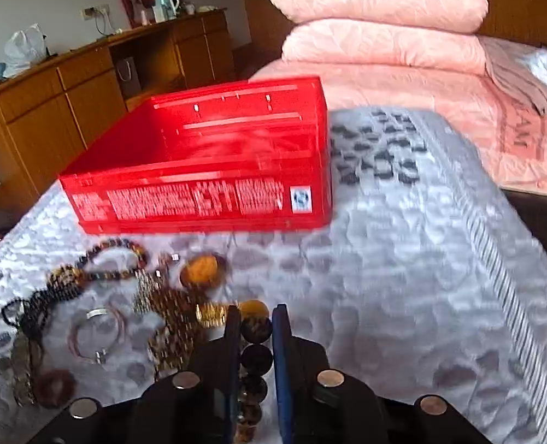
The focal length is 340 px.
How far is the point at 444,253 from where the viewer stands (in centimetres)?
22.9

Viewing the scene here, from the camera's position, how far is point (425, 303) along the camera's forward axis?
7.77 inches

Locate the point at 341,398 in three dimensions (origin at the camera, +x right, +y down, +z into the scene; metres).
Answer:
(0.015, 0.038, 0.065)

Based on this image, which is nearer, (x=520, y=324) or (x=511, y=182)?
(x=520, y=324)

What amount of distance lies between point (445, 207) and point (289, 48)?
2.929 ft

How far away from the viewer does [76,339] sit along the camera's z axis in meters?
0.20

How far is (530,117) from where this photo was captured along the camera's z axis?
604 millimetres

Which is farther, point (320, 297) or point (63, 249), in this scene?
point (63, 249)

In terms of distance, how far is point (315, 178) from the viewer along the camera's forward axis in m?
0.24

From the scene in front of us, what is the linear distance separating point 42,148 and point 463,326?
179.7 cm

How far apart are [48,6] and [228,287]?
2427 mm

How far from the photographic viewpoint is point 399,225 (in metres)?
0.26

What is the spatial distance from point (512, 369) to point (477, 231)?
0.13 meters

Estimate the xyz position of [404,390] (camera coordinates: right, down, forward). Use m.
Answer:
(0.071, 0.089, 0.154)

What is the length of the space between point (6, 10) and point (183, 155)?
2.07 meters

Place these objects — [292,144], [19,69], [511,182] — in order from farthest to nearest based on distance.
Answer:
[19,69]
[511,182]
[292,144]

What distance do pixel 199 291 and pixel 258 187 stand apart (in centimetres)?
8.8

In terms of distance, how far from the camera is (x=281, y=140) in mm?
418

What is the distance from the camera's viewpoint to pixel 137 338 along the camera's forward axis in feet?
0.67

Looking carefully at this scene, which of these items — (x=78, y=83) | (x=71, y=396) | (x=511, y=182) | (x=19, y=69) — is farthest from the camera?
(x=78, y=83)

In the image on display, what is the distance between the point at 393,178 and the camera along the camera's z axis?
31.7 cm

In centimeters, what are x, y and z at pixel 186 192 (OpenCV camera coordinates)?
(-6.9, -2.4, 26.0)

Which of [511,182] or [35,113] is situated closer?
[511,182]
